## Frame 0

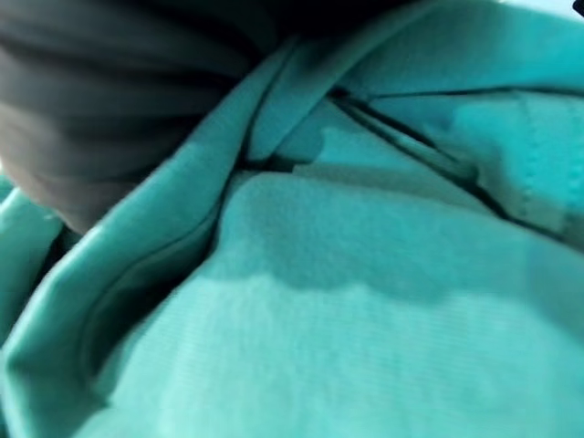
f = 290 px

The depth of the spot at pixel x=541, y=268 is 63 millimeters.
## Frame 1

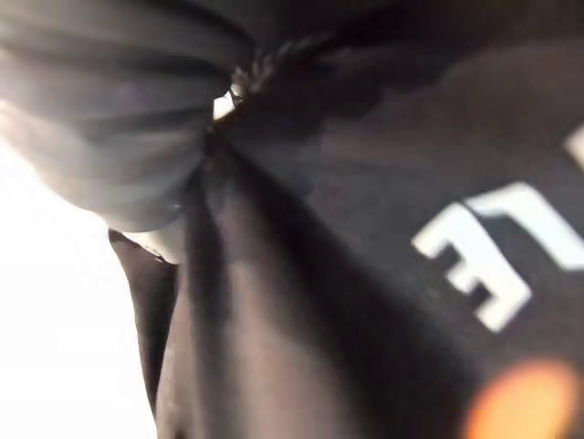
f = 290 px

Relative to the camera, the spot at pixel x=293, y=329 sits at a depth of 71 millimeters.
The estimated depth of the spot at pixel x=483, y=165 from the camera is 69 millimeters.
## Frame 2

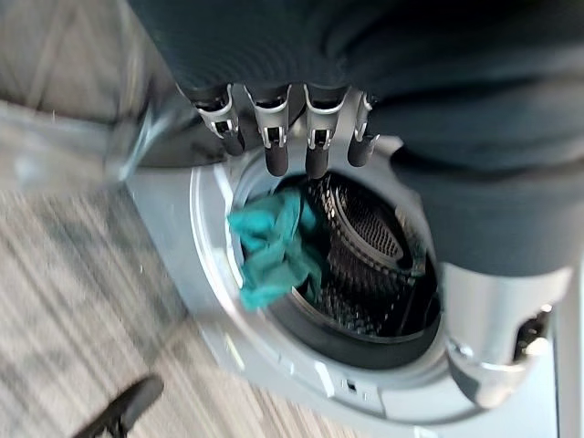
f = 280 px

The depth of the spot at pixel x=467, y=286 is 78 millimeters.
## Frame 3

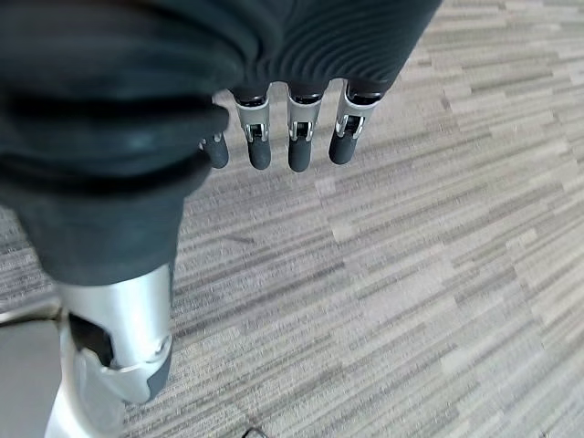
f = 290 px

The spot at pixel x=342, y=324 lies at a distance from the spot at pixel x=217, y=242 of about 276 millimeters.
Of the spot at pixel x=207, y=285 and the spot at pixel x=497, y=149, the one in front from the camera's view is the spot at pixel x=207, y=285.
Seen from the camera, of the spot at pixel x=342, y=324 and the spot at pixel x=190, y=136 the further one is the spot at pixel x=342, y=324.
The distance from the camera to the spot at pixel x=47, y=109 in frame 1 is 51 millimeters.
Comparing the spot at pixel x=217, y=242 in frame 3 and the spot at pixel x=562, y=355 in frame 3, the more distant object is the spot at pixel x=562, y=355 in frame 3.
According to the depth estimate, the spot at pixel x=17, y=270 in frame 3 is 387 millimeters from the camera.
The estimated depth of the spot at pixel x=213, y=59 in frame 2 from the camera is 73 millimeters.
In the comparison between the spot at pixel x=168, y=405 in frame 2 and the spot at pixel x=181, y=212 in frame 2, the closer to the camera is the spot at pixel x=181, y=212 in frame 2.
